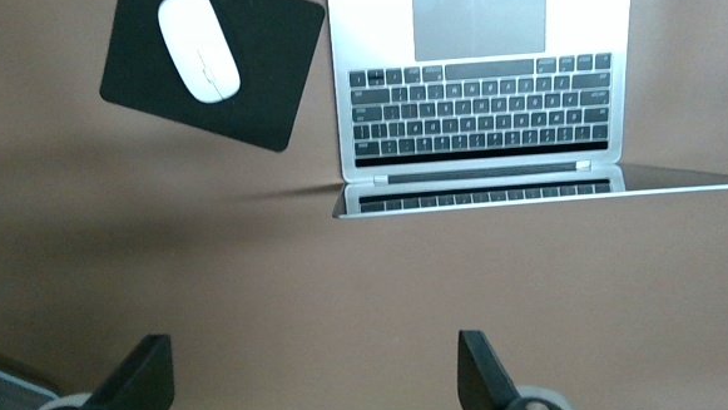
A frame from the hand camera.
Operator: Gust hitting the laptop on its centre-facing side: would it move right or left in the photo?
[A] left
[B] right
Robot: [B]
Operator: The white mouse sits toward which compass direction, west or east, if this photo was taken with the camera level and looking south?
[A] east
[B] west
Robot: [A]
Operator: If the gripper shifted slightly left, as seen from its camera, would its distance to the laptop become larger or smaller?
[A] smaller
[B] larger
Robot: [B]
